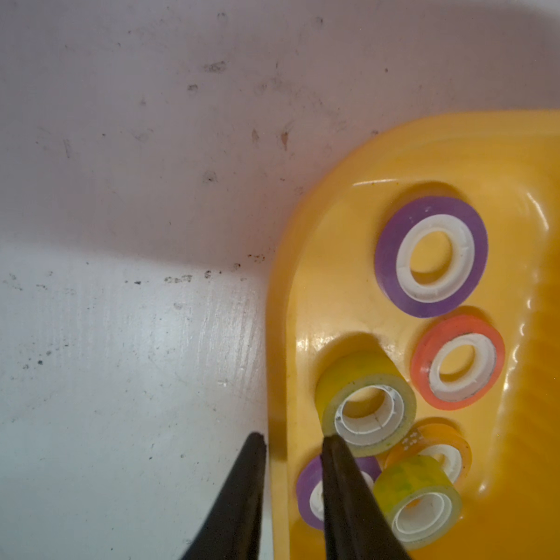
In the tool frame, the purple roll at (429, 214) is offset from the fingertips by 61 millimeters to the right, 48 millimeters up and 72 millimeters forward.
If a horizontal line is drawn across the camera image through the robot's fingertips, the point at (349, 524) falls below it.
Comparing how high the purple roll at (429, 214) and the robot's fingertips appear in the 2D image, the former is higher.
